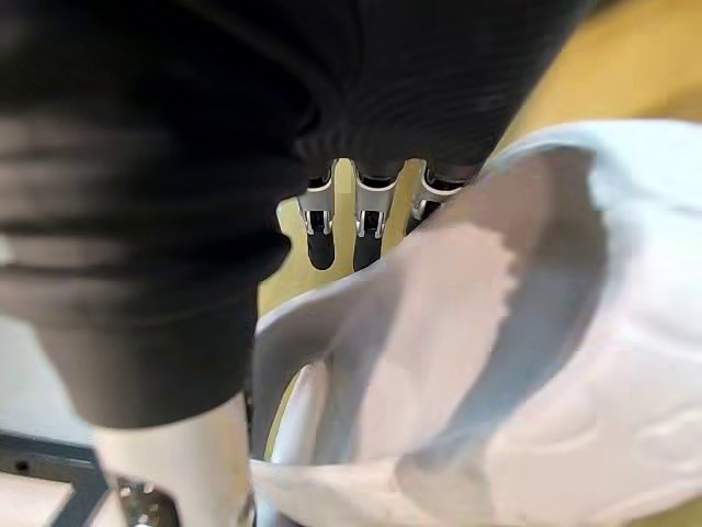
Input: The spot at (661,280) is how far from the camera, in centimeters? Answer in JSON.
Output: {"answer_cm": 7.5}
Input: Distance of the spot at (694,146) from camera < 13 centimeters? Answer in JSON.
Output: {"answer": true}
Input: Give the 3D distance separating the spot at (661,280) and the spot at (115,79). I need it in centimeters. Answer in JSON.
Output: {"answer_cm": 10.8}
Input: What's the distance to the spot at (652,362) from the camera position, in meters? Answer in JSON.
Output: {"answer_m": 0.076}
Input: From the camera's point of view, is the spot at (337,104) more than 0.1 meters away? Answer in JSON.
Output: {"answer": false}
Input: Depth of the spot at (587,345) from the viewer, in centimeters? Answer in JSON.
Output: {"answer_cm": 8.2}
